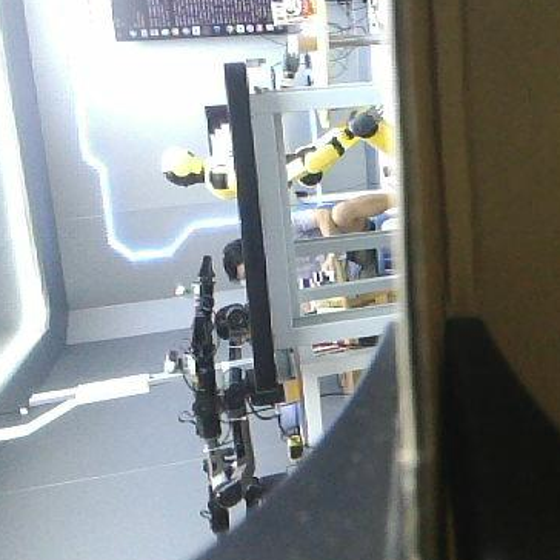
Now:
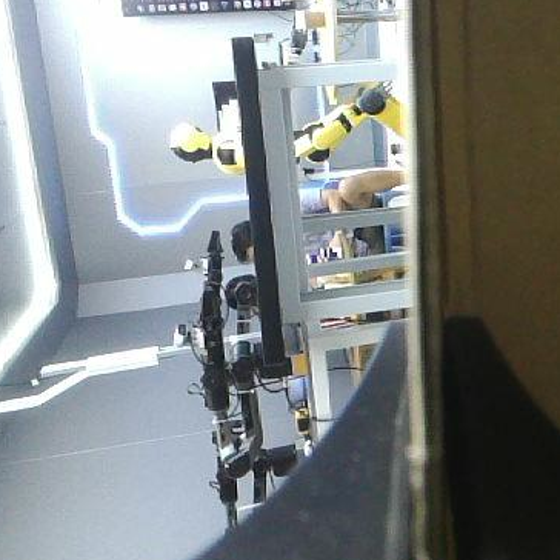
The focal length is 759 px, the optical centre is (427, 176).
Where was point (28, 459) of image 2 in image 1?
[16, 489]
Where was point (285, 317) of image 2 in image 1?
[277, 343]
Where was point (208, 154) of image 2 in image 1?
[200, 178]
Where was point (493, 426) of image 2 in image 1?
on the gripper
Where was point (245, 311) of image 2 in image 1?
[236, 337]
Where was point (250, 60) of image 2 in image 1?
[241, 85]
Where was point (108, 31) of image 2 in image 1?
[100, 56]
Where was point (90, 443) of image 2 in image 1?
[78, 473]
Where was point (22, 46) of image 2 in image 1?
[13, 72]
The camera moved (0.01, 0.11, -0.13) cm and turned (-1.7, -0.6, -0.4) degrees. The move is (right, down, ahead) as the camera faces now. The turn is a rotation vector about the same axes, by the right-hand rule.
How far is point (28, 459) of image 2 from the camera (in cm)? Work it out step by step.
Same point in image 1: (16, 489)
Lens distortion: small
Without the rotation = (16, 489) rotated by (1.7, 0.6, 0.4) degrees = (29, 459)
Shift in x = 29 - 28 = 1 px, too small to triangulate
Estimated depth ≈ 378.2 cm
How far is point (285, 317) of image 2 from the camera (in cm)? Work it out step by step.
Same point in image 1: (277, 343)
Lens distortion: small
Without the rotation = (277, 343) rotated by (1.7, 0.6, 0.4) degrees = (285, 318)
Shift in y = 318 - 317 = 1 px, too small to triangulate
Estimated depth ≈ 156.7 cm
